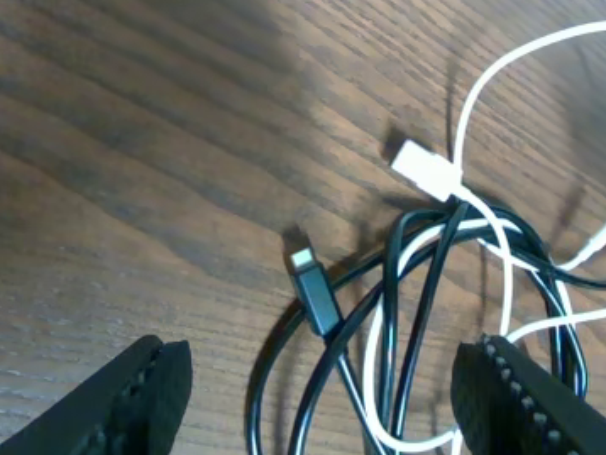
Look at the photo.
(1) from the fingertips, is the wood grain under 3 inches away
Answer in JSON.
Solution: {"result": false}
